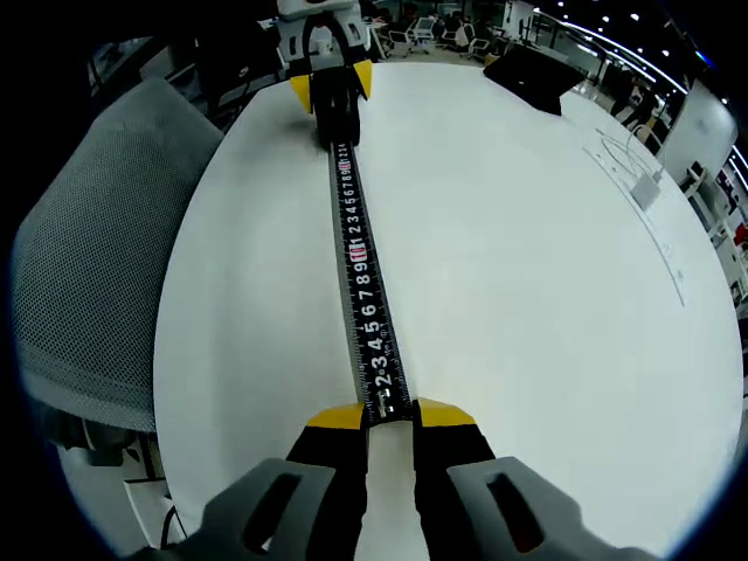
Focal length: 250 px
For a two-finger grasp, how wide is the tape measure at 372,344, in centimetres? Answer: 2.5 centimetres
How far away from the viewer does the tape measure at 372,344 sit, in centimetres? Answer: 13.4 centimetres
